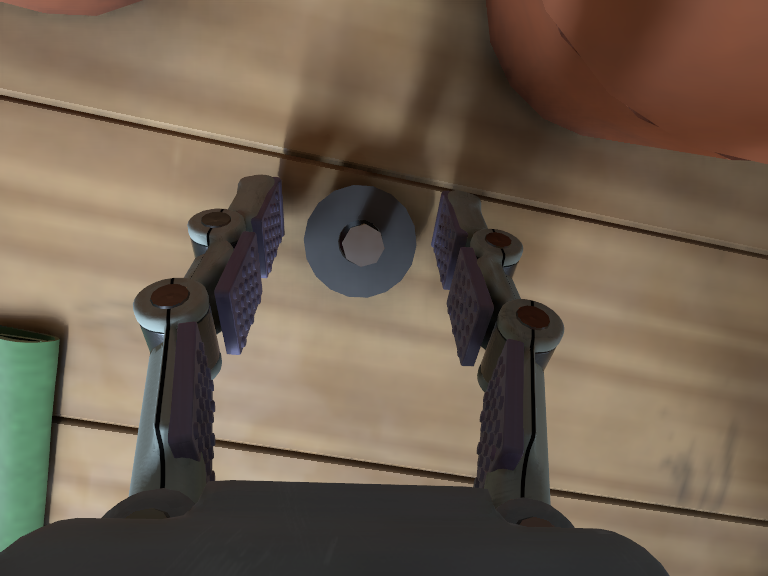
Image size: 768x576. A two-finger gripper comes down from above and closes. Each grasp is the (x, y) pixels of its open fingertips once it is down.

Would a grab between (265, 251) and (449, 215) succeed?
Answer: No

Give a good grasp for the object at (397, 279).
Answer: [[319, 162], [394, 317]]

